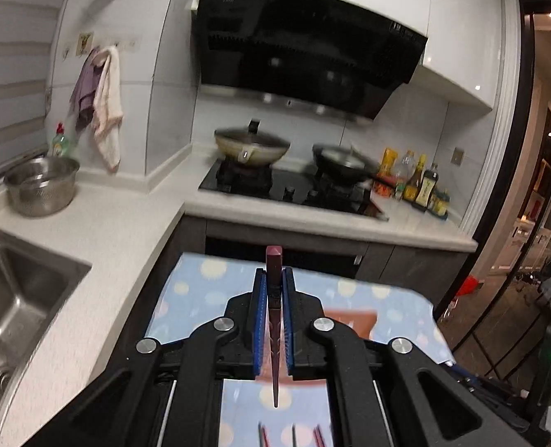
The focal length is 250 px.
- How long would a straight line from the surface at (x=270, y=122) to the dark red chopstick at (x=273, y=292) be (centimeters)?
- 122.9 cm
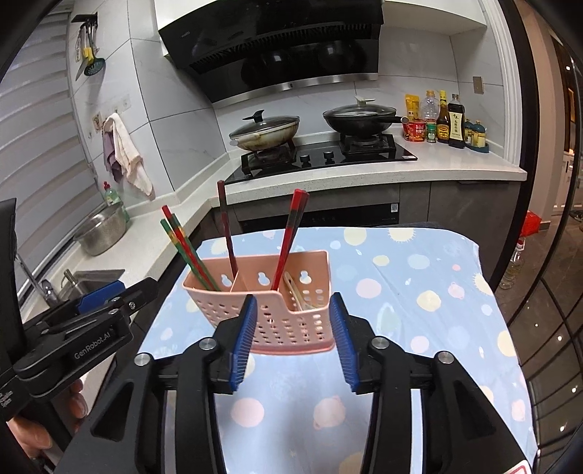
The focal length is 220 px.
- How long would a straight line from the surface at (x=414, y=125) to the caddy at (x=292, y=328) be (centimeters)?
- 107.6 cm
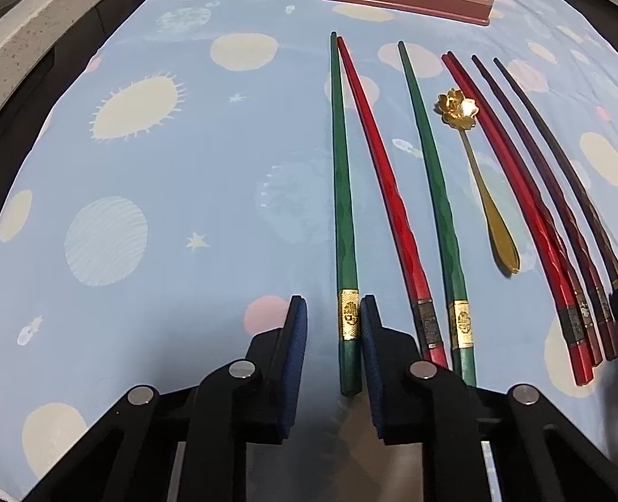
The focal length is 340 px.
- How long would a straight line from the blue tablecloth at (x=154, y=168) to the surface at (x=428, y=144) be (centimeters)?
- 14.6 cm
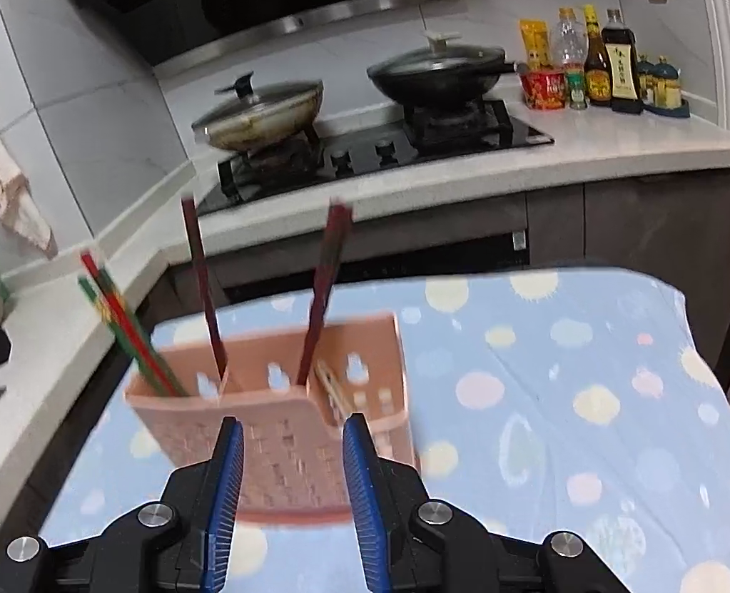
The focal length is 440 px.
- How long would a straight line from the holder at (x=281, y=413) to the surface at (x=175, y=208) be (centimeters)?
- 88.5 cm
